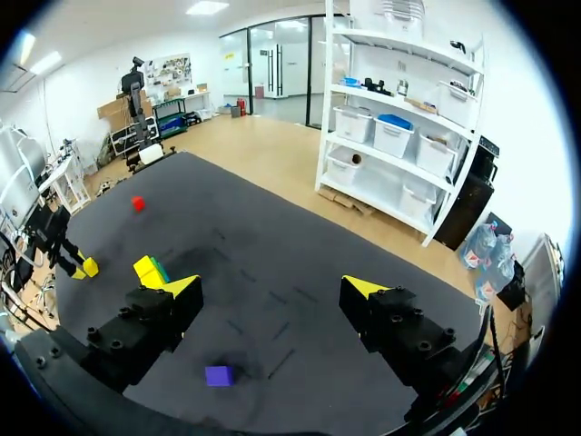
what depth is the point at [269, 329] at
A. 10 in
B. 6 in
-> A
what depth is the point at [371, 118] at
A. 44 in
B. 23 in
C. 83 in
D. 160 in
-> A
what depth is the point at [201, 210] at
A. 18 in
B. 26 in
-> A
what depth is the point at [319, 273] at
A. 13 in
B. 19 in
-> A
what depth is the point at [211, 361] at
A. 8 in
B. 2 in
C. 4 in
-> A
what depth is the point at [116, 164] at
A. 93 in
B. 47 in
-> A
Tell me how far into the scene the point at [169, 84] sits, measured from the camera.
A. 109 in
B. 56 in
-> A
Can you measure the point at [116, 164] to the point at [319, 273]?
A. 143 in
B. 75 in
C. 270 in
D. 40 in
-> A
